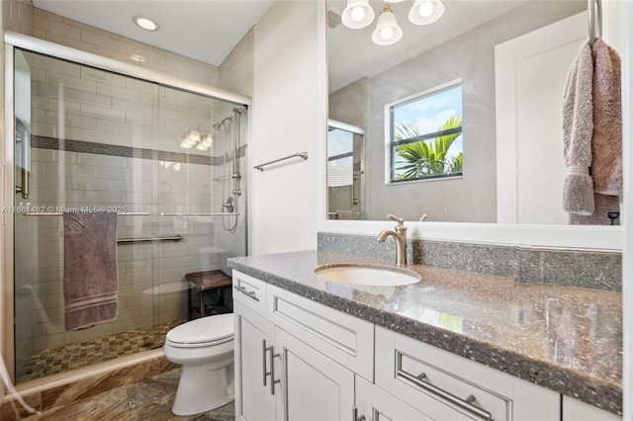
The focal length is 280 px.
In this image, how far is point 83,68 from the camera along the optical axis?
73.2 inches

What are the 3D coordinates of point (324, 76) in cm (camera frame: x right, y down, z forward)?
(5, -74, 155)

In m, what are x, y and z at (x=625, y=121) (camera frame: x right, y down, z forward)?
(0.33, -0.10, 0.30)

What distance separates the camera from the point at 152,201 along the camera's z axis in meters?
2.24

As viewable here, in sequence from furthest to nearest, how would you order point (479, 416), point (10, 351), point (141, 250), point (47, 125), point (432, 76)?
point (141, 250) → point (47, 125) → point (10, 351) → point (432, 76) → point (479, 416)

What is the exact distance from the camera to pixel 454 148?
3.47ft

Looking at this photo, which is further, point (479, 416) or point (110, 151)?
point (110, 151)

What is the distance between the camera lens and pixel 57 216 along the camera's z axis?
5.94 ft

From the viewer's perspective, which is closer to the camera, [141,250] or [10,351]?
[10,351]

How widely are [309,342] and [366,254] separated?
22.3 inches

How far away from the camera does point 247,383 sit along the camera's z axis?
1.17m

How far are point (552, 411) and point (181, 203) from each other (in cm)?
240

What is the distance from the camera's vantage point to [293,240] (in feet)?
5.93

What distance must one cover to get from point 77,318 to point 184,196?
104 centimetres

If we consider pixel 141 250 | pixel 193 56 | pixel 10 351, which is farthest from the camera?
pixel 193 56

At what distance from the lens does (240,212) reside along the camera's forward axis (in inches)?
92.4

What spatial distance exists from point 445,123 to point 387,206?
0.41m

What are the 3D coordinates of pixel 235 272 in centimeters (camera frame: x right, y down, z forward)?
(-36, 28, 127)

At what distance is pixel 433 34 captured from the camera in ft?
3.71

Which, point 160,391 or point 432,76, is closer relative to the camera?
point 432,76

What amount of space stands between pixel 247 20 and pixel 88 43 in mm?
1297

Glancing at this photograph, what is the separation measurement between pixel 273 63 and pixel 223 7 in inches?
21.8

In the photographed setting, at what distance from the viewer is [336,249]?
1438mm
